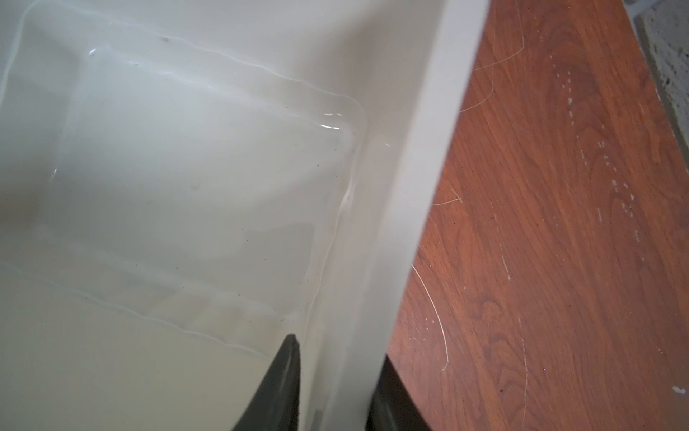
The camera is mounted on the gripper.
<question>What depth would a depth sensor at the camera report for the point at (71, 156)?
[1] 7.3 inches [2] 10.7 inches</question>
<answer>1</answer>
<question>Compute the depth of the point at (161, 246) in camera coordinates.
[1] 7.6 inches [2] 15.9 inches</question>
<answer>1</answer>
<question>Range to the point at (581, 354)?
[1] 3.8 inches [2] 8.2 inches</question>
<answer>2</answer>
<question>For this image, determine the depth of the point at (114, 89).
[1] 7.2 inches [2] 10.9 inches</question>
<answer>1</answer>
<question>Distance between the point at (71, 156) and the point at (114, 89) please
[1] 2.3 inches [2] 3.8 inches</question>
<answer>1</answer>
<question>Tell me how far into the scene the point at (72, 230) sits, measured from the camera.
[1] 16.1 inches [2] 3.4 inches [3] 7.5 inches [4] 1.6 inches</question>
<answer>3</answer>
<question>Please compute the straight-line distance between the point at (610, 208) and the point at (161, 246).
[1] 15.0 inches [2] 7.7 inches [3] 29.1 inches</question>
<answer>1</answer>
